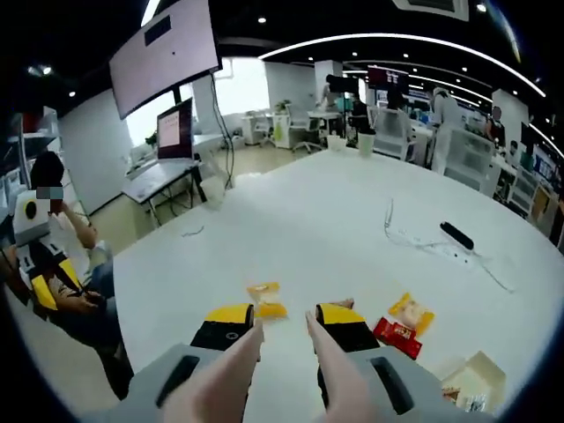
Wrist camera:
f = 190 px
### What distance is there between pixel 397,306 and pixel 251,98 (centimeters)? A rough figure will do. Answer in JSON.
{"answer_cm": 535}

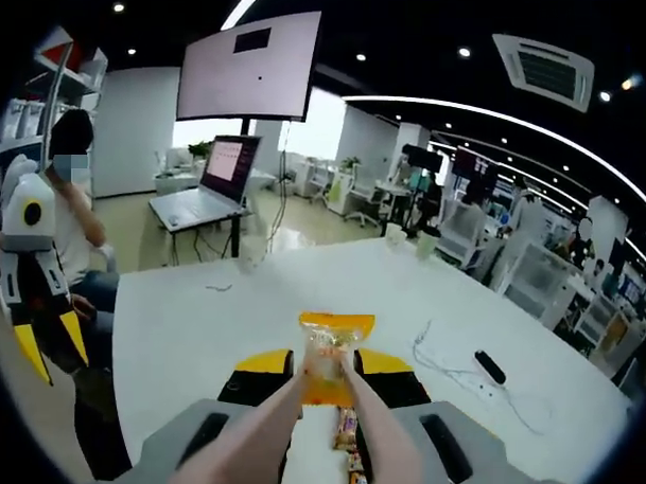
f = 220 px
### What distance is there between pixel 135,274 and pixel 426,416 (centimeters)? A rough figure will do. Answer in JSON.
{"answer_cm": 50}

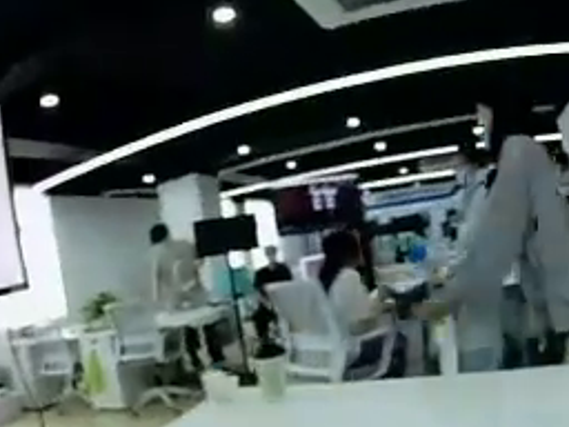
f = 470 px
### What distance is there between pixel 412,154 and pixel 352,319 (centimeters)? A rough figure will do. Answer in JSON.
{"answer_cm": 389}

